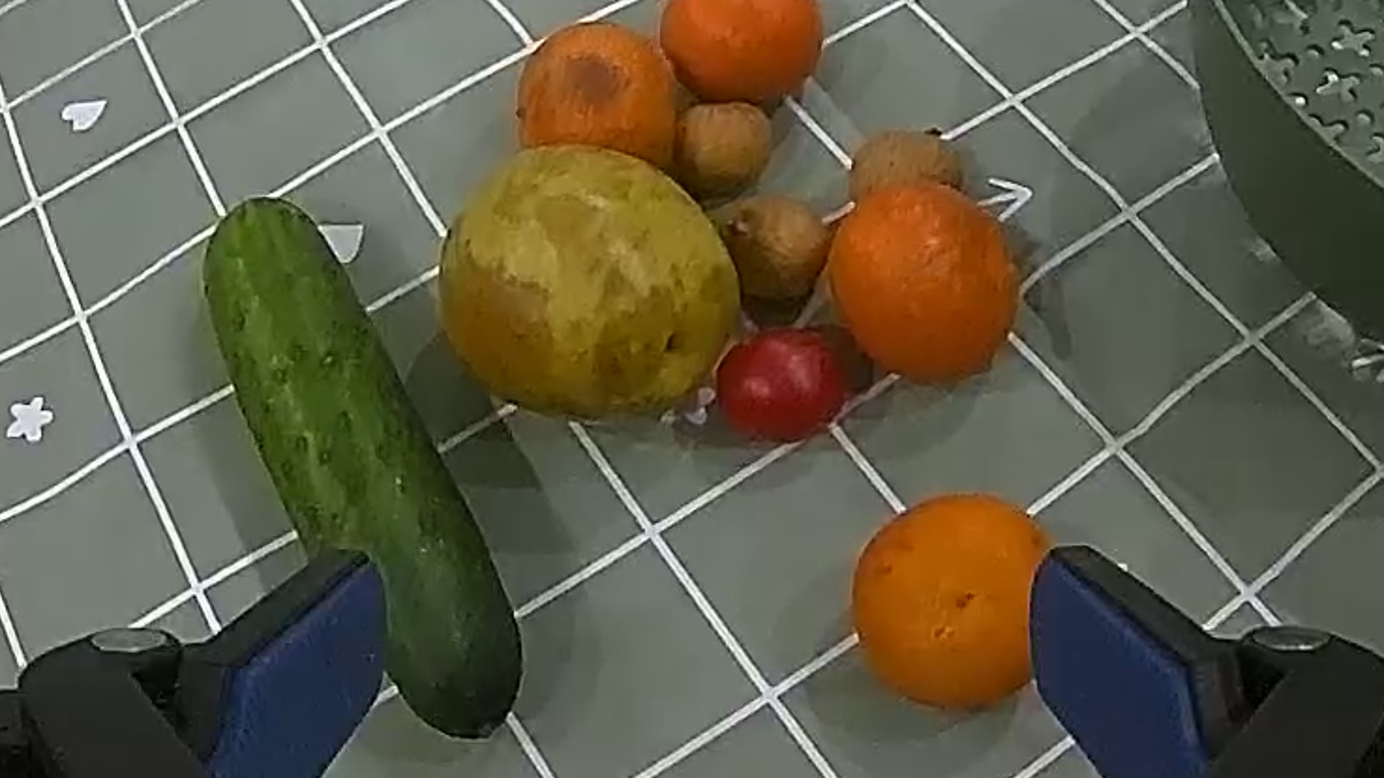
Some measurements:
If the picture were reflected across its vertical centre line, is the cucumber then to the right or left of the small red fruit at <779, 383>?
Right
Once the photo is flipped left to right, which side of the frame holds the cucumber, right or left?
Right
